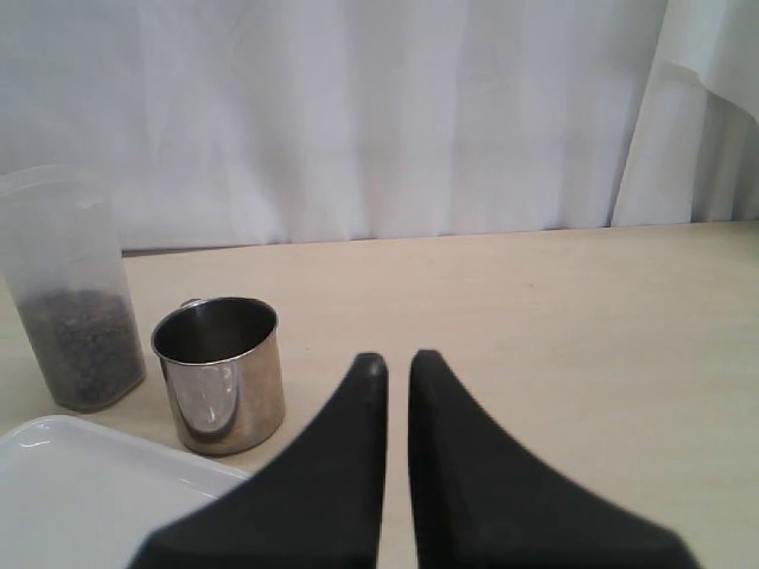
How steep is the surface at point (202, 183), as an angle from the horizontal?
approximately 90°
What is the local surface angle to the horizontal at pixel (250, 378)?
approximately 84°
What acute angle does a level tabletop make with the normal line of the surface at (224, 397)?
approximately 7°
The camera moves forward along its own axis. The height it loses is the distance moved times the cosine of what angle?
approximately 62°
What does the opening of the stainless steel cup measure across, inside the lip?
approximately 7cm
